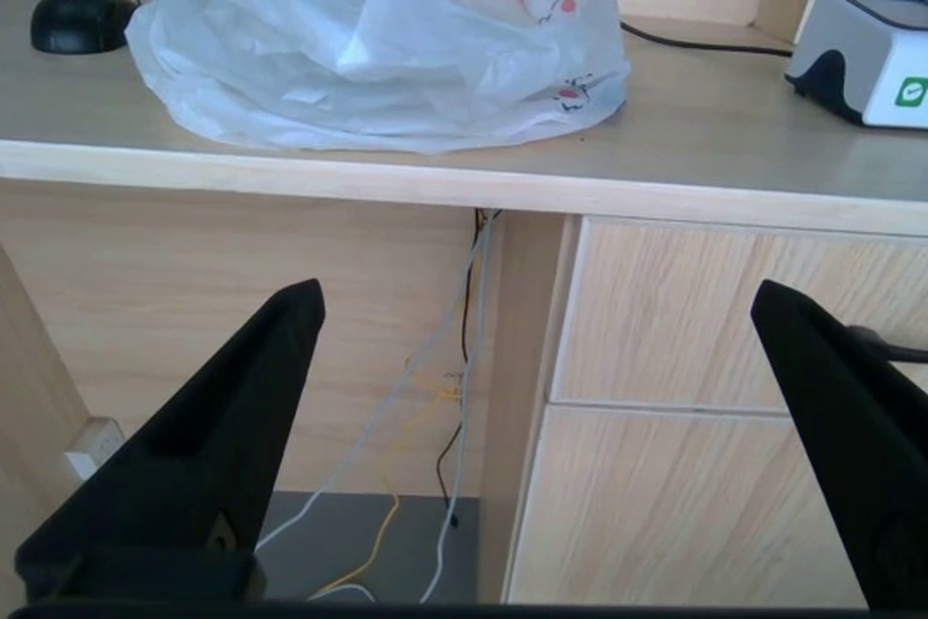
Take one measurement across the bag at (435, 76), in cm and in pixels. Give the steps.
Real size ≈ 25.2 cm
Edge pixels: (143, 76), (626, 76)
Size in the image = 626 - 143 = 483 px
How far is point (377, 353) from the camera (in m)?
0.971
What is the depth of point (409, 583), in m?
1.092
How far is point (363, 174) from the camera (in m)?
0.274
